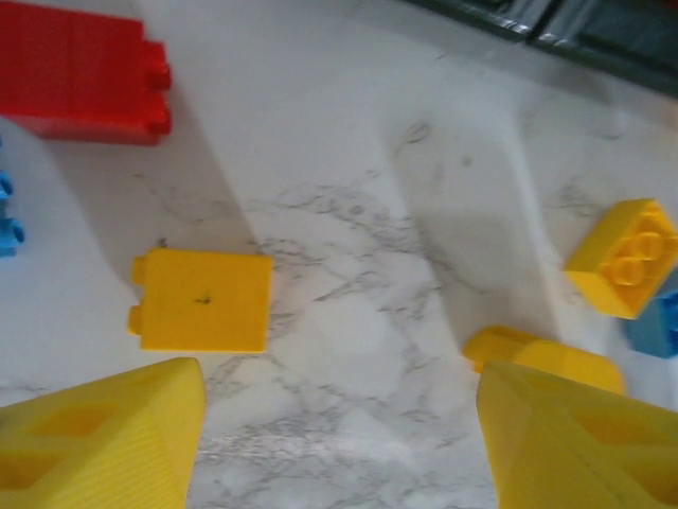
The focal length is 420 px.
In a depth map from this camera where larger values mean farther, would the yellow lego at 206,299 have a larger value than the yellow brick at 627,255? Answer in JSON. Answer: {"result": "no"}
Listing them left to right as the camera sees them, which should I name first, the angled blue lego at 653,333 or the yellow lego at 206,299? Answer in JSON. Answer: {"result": "the yellow lego"}
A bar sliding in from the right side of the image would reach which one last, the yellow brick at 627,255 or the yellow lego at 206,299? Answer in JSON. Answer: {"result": "the yellow lego"}
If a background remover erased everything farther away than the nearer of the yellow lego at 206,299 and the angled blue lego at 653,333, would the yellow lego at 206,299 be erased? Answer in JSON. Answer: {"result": "no"}
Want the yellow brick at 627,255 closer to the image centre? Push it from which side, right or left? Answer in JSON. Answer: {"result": "right"}
